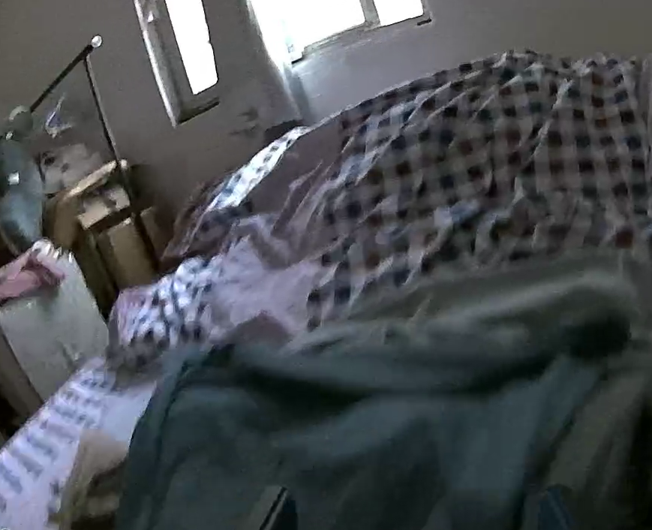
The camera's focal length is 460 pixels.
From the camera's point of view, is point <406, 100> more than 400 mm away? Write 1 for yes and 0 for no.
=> 1
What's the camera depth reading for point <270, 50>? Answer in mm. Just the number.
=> 1241
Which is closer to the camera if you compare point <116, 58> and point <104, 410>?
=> point <104, 410>
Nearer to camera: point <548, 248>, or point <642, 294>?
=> point <642, 294>
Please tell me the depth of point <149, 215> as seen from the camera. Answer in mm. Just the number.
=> 1642
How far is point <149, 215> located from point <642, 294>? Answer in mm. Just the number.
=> 1592
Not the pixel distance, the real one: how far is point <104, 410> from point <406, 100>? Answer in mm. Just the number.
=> 822
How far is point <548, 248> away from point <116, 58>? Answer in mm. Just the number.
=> 1698
